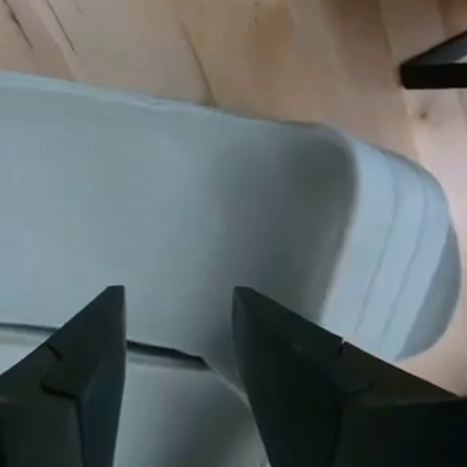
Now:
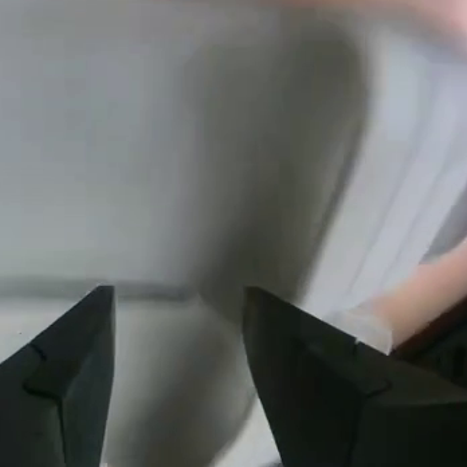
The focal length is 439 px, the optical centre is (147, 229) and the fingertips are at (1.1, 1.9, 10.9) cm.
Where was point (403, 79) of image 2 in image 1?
[379, 174]
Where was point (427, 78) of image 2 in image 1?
[397, 176]
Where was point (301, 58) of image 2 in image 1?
[301, 162]
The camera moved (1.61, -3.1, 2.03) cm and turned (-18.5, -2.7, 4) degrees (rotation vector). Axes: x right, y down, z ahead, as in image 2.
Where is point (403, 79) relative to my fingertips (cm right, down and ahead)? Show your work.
Match in image 1: (379, 174)
Lens distortion: small
With the camera's turn undone = (379, 174) rotated by (18.5, 2.7, -4) degrees = (423, -6)
Disparity in y = -6 - 79 = -85 px
Pixels from centre = -6 - 229 = -235 px
Depth = (focal length · move down - pixels from centre · move ahead) / disparity = (439 · (-3.1) - (-235) · 2.03) / (-85) = (-1360.9 - (-477.05)) / (-85) = -883.85 / (-85) = 10.4 cm
Right of the camera = (x - centre x) · depth / focal length = (403 - 147) · 10.4 / 439 = 6.1 cm
Down from the camera = (y - centre y) · depth / focal length = (79 - 229) · 10.4 / 439 = -3.6 cm
From the fingertips = (right, down, depth) - fingertips = (6.1, -3.6, 10.4) - (1.1, 1.9, 10.9) = (5.0, -5.5, -0.5) cm
Between the fingers? no
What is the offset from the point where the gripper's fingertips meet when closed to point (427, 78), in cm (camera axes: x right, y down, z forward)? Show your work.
Match in image 1: (397, 176)
Lens distortion: small
With the camera's turn undone = (397, 176) rotated by (18.5, 2.7, -4) degrees = (444, -5)
Disparity in y = -5 - 78 = -83 px
Pixels from centre = -5 - 229 = -234 px
Depth = (focal length · move down - pixels from centre · move ahead) / disparity = (439 · (-3.1) - (-234) · 2.03) / (-83) = (-1360.9 - (-475.02)) / (-83) = -885.88 / (-83) = 10.7 cm
Right of the camera = (x - centre x) · depth / focal length = (427 - 147) · 10.7 / 439 = 6.8 cm
Down from the camera = (y - centre y) · depth / focal length = (78 - 229) · 10.7 / 439 = -3.7 cm
From the fingertips = (right, down, depth) - fingertips = (6.8, -3.7, 10.7) - (1.1, 1.9, 10.9) = (5.7, -5.6, -0.2) cm
Between the fingers? no
